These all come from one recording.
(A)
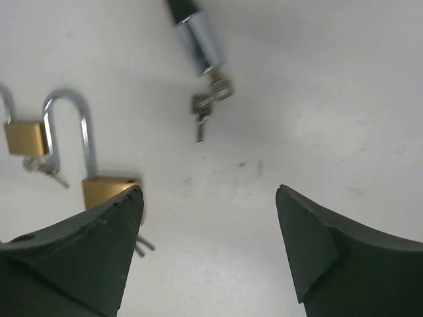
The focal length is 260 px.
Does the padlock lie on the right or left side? left
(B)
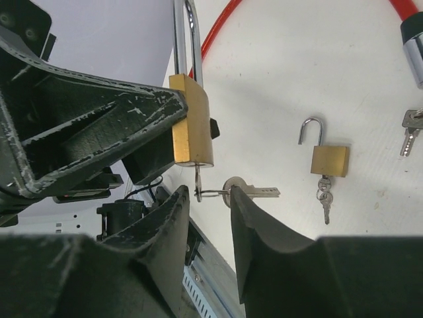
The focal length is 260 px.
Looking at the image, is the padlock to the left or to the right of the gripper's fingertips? right
